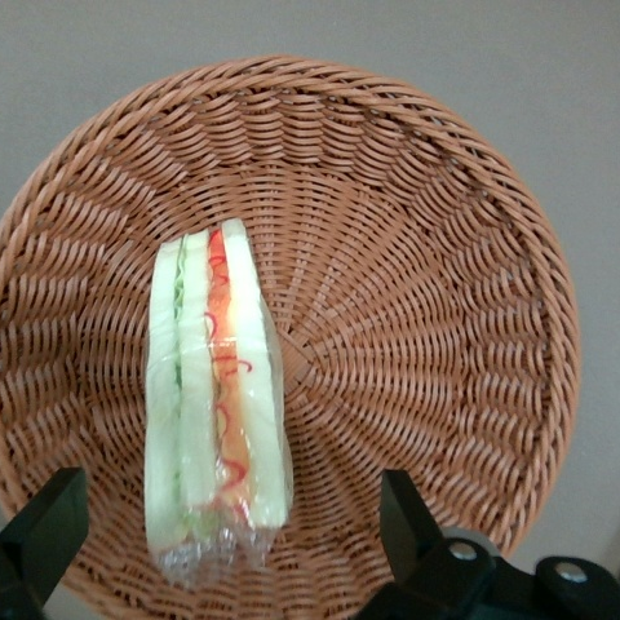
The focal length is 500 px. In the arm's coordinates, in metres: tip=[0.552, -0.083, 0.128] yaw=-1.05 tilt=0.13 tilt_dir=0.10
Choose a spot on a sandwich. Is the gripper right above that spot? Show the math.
Sandwich: pixel (213, 401)
Going straight down, the gripper lands at: (238, 467)
Offset right in the image ≈ -0.008 m
Offset up in the image ≈ 0.021 m
Image right, in the arm's axes = (cos(yaw), sin(yaw)) = (cos(-1.05), sin(-1.05)) = (0.498, -0.867)
Image up, in the arm's axes = (-sin(yaw), cos(yaw)) = (0.867, 0.498)
Move = offset right * image right + offset up * image up = -0.008 * (0.498, -0.867) + 0.021 * (0.867, 0.498) = (0.014, 0.017) m
New position = tip + move = (0.552, -0.083) + (0.014, 0.017) = (0.566, -0.066) m
Length of the move = sqrt(0.014^2 + 0.017^2) = 0.022 m
Lined up (within 0.02 m)? 0.022 >= 0.02, so no
